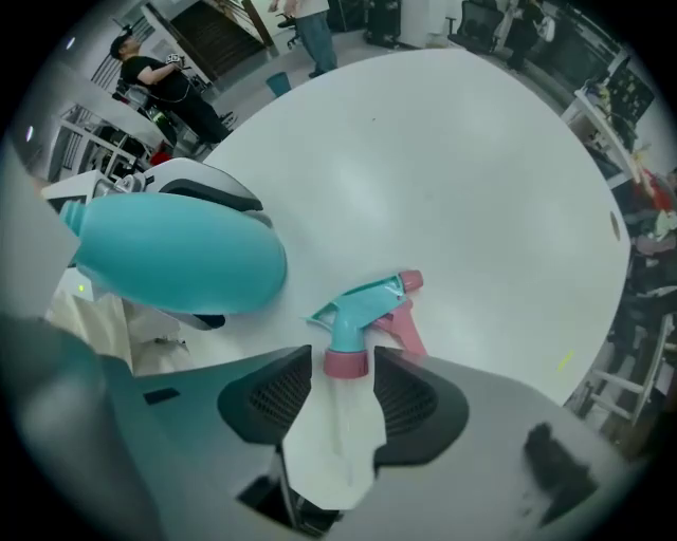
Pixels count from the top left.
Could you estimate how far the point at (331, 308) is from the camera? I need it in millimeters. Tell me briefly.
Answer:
Looks like 129mm.
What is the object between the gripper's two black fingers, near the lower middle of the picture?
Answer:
It is a teal and pink trigger spray nozzle.
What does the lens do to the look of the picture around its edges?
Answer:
The wide fisheye lens curves the scene and leaves the corners dark.
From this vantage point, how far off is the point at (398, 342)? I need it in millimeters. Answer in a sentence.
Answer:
It's about 119mm away.
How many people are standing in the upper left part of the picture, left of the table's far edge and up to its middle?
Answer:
Two people.
